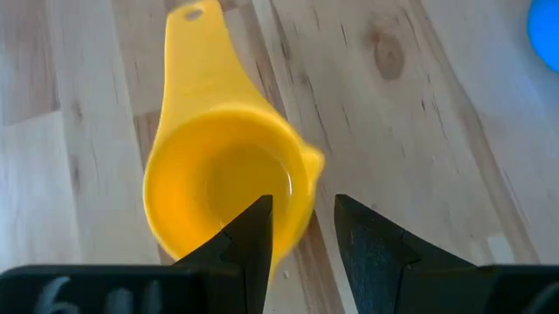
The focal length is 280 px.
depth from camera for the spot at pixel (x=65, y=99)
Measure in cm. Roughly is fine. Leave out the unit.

17

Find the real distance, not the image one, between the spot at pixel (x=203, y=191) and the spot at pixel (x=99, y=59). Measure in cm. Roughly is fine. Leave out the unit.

11

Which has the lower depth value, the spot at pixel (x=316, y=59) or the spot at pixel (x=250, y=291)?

spot at pixel (x=250, y=291)

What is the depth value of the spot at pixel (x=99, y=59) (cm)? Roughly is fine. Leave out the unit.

18

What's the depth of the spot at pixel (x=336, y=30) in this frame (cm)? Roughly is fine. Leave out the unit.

17

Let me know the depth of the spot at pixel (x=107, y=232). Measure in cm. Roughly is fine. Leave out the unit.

16

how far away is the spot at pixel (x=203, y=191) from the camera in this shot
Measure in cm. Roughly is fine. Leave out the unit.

15

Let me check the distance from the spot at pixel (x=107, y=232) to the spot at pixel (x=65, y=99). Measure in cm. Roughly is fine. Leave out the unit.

9

